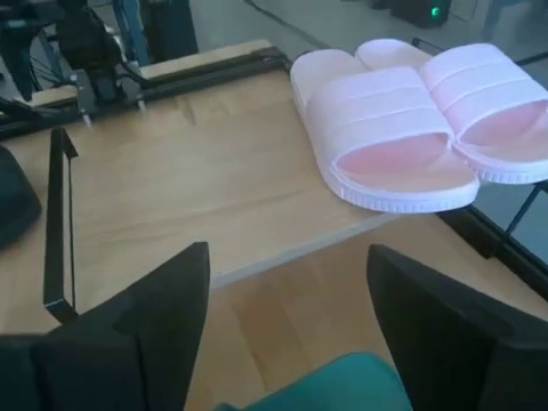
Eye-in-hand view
The photo places the point at (263, 375) at a depth of 339 millimetres.
The photo places the point at (508, 321) at a depth of 64 millimetres.
The photo places the point at (223, 246) at a depth of 267 millimetres.
The photo places the point at (392, 385) at a depth of 304 millimetres.
